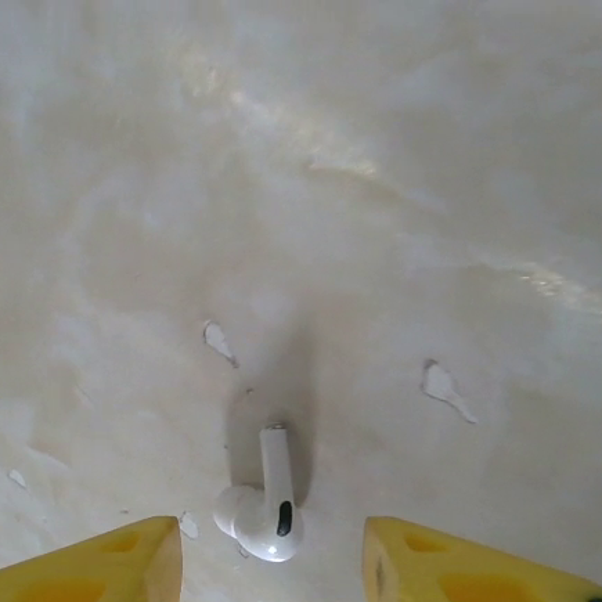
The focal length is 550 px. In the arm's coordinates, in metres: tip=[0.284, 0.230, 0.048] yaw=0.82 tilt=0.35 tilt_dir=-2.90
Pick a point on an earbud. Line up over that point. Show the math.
Earbud: at (273, 501)
Going straight down, the gripper lands at: (320, 444)
Offset right in the picture: about -0.007 m
Offset up in the picture: about -0.007 m
Picture right, in the arm's axes = (cos(yaw), sin(yaw)) = (cos(0.82), sin(0.82)) = (0.682, 0.731)
Picture up, in the arm's axes = (-sin(yaw), cos(yaw)) = (-0.731, 0.682)
Move = offset right * picture right + offset up * picture up = -0.007 * (0.682, 0.731) + (-0.007) * (-0.731, 0.682) = (0.000, -0.010) m
New position = tip + move = (0.284, 0.230) + (0.000, -0.010) = (0.284, 0.220) m
Length of the move = sqrt(0.000^2 + (-0.010)^2) = 0.010 m
Lined up to begin with (within 0.02 m)? 0.010 < 0.02, so yes
